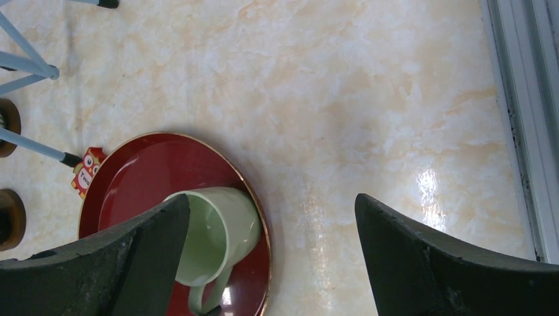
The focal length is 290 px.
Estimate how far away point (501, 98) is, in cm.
25.7
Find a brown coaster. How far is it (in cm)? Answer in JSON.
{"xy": [12, 210], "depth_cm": 48.7}
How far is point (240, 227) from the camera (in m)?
0.277
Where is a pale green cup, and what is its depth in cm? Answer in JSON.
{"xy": [226, 225], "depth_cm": 26.0}
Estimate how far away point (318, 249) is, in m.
0.314
